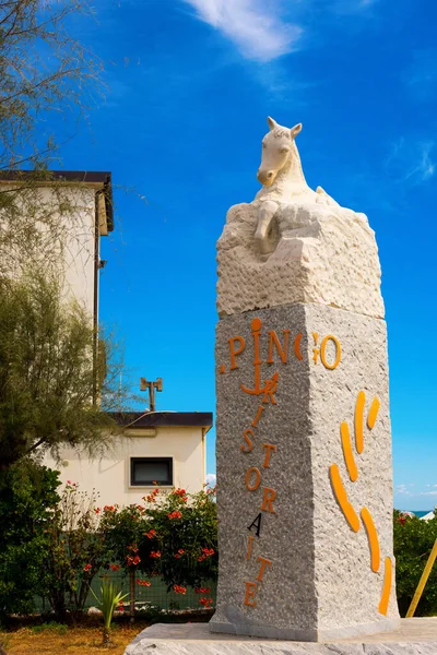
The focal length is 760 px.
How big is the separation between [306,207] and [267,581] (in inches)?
94.4

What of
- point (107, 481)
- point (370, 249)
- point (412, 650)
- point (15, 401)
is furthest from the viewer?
point (107, 481)

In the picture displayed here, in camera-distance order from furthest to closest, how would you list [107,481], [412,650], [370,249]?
[107,481], [370,249], [412,650]

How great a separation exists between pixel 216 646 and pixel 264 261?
241cm

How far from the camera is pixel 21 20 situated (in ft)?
19.8

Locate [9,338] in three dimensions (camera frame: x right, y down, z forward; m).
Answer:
(-2.51, 0.14, 9.12)

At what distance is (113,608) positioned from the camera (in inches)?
351

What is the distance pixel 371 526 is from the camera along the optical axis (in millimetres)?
4848

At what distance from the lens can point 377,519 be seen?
194 inches

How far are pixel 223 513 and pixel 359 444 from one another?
3.22ft

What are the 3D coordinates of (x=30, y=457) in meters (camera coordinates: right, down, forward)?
(-2.46, 1.70, 9.91)

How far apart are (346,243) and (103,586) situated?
5.78 m

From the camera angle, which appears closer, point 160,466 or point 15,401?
point 15,401

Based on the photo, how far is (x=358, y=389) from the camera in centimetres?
492

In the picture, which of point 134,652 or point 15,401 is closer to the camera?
point 134,652

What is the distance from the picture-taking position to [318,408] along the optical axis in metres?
4.56

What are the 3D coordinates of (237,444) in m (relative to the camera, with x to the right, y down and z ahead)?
(0.12, 0.75, 4.86)

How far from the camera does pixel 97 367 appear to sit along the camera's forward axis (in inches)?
397

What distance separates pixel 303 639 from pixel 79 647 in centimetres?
507

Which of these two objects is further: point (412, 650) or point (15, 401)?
point (15, 401)

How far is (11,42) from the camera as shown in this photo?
609 centimetres

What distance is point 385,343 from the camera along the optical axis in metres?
5.25

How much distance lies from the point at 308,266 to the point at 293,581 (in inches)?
74.6
